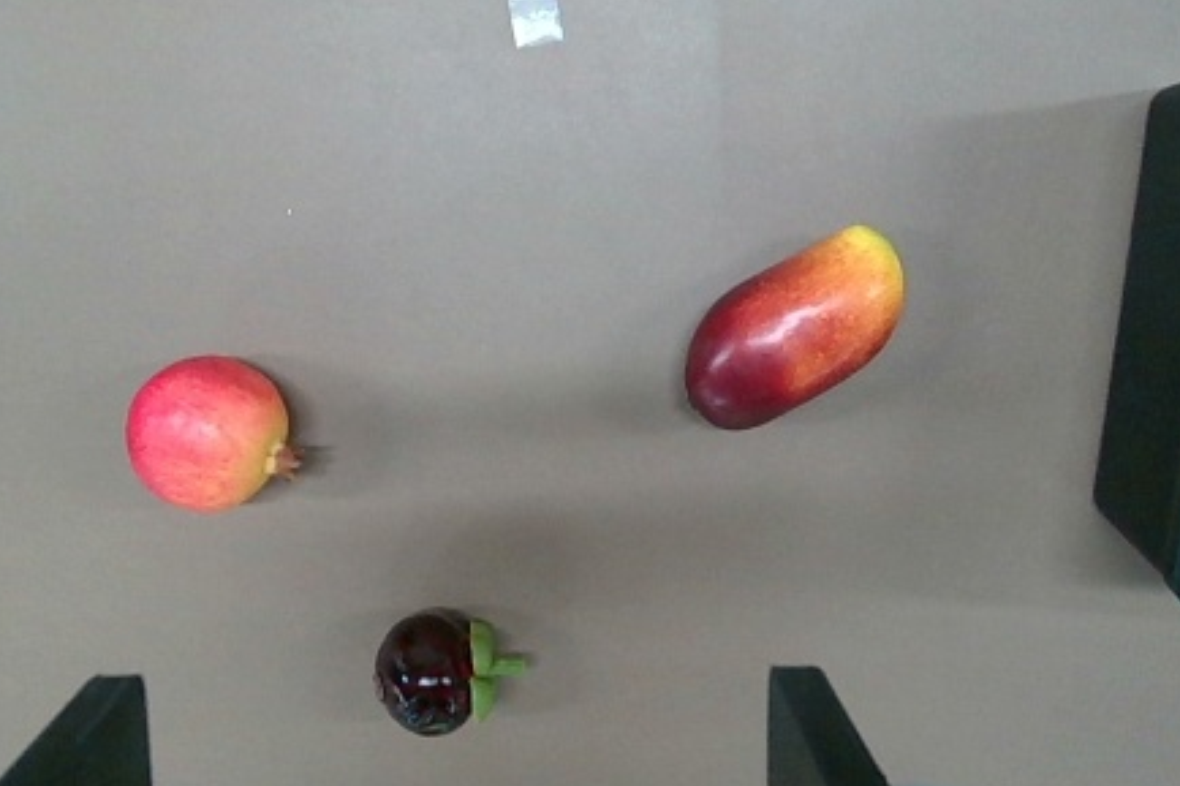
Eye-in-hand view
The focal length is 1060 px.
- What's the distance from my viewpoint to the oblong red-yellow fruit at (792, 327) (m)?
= 0.489
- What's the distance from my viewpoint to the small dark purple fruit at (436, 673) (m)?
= 0.525
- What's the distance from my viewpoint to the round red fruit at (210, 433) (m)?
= 0.500
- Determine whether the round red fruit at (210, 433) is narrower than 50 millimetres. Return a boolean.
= False
